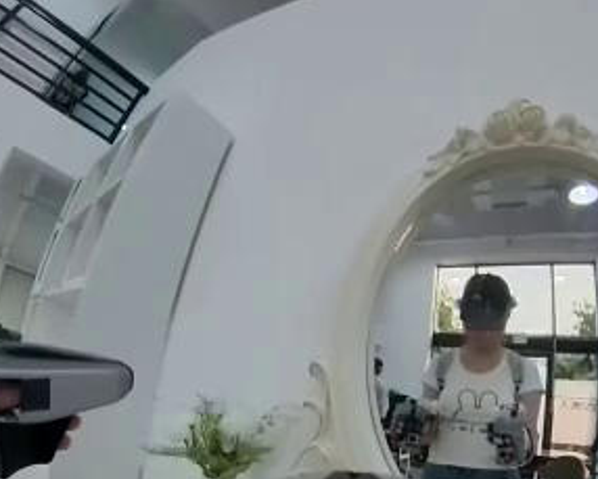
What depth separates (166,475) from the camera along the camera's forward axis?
0.62 meters

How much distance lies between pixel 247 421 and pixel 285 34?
164.9 centimetres

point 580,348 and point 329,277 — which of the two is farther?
point 329,277

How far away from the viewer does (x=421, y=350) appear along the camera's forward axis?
41.7 centimetres

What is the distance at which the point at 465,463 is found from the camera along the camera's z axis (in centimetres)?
30.4

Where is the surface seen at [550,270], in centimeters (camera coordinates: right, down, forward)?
(36.3, 3.0, 37.1)

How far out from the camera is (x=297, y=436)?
1.465ft

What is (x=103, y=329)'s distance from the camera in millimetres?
711

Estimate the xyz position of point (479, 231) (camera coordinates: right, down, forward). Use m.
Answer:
(0.282, -0.023, 0.452)

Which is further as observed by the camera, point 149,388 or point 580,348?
point 149,388

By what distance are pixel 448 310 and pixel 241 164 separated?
0.78 m

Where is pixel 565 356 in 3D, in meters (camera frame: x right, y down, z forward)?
(0.353, 0.141, 0.307)

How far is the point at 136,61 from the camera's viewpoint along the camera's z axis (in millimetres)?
3775

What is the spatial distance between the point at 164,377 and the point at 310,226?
553 mm

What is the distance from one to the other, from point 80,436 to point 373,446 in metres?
0.69

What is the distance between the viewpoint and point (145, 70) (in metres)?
3.84

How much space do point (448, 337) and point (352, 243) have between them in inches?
9.55

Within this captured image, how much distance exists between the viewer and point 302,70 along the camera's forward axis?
3.646 ft

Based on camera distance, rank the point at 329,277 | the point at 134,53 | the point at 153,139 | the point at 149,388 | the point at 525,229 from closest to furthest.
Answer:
the point at 525,229, the point at 329,277, the point at 149,388, the point at 153,139, the point at 134,53

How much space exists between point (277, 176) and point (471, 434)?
0.72 m

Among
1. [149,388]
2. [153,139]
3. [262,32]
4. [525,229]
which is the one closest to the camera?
[525,229]

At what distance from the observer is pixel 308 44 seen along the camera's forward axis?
4.006ft

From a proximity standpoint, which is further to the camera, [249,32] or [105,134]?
[105,134]
